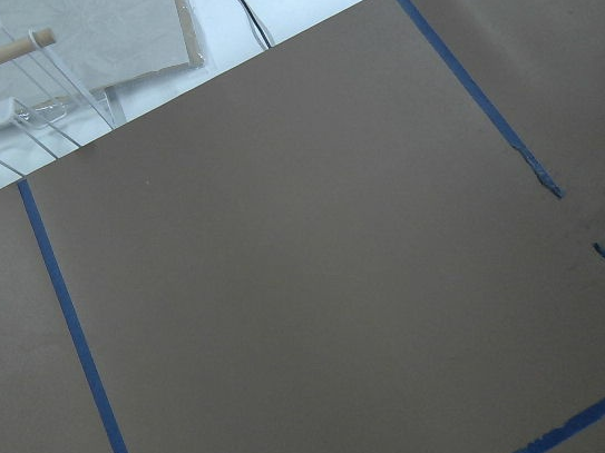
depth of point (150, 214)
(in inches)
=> 18.0 inches
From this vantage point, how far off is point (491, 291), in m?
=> 0.415 meters
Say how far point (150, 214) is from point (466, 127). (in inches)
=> 11.3 inches
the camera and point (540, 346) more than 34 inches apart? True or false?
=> False
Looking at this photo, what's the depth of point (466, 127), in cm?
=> 45.7 centimeters
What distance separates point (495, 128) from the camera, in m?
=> 0.454 meters
